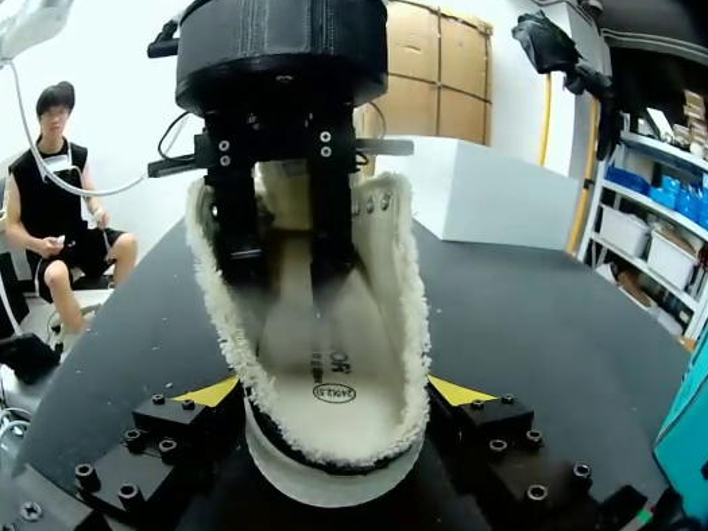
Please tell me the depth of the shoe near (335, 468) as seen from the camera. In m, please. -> Roughly 0.073 metres.
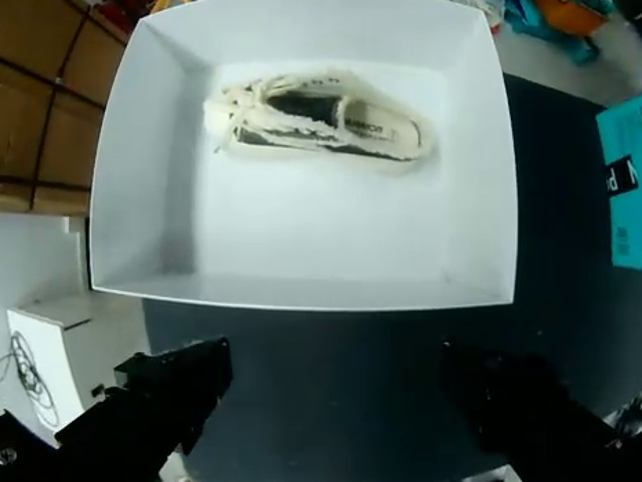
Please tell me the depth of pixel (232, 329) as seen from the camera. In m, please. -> Roughly 0.350 metres.
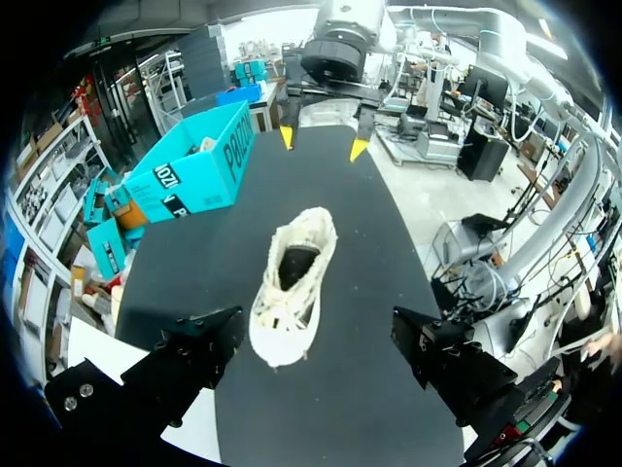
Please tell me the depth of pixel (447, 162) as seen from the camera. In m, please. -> Roughly 1.756 metres.
